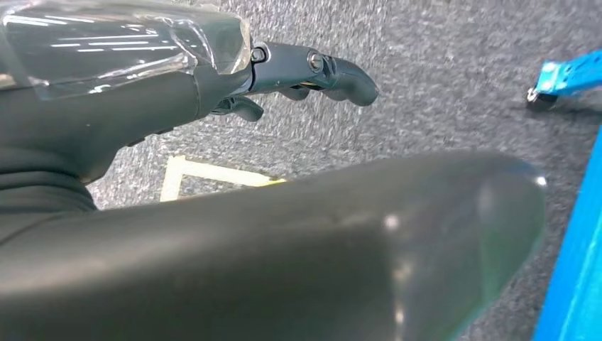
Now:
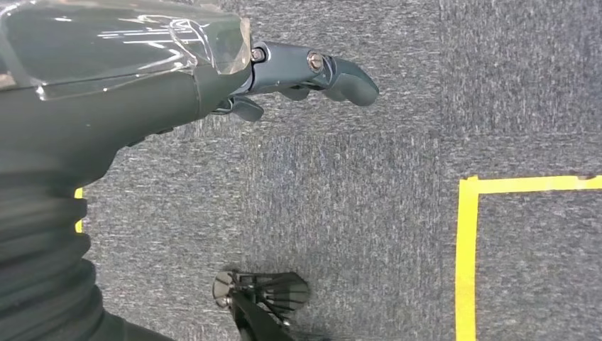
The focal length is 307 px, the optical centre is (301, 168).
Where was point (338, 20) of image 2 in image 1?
out of view
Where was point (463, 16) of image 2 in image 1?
out of view
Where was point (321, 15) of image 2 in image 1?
out of view
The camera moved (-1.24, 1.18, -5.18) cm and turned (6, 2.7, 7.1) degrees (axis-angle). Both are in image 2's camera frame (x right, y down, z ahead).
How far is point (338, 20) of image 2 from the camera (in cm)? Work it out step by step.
Match in image 1: out of view, so can't triangulate
Depth ≈ 57.6 cm
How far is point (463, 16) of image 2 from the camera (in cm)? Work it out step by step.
Match in image 1: out of view, so can't triangulate
Depth ≈ 57.7 cm
